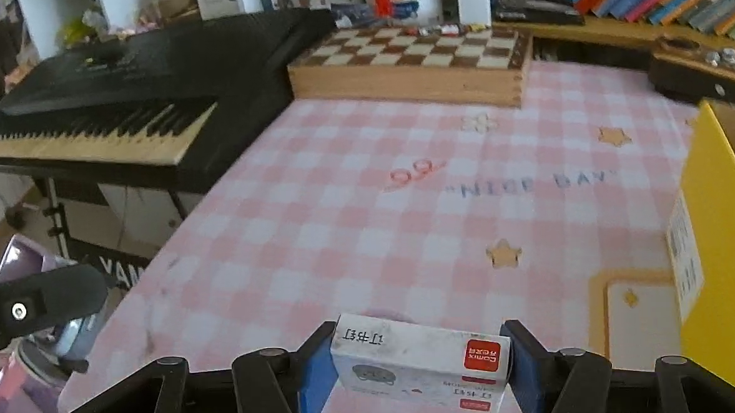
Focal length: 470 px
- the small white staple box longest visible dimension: 4.7 centimeters.
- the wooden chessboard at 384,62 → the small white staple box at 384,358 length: 45.2 centimeters.
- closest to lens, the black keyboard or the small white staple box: The small white staple box.
